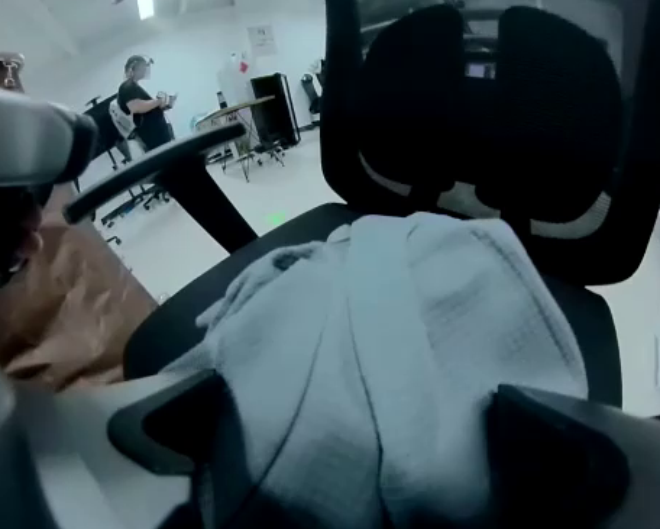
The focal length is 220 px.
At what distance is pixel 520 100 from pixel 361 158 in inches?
11.53

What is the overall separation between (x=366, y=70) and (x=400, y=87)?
0.07 m

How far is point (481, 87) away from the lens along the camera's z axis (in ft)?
0.68

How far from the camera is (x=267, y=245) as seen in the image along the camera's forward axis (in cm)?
37.5

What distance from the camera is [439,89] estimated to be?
0.805 feet

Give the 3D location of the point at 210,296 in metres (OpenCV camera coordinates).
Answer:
(-0.180, 0.047, 0.311)

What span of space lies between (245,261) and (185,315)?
123 millimetres

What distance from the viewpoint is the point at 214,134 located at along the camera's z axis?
28.0 centimetres

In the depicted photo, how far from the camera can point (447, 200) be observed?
1.234ft

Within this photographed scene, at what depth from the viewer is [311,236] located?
0.38 m

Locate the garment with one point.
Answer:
[368,339]

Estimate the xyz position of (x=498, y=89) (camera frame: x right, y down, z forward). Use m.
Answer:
(0.212, -0.233, 0.192)

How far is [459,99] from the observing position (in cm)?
23.6

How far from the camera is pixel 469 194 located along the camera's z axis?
1.110 feet
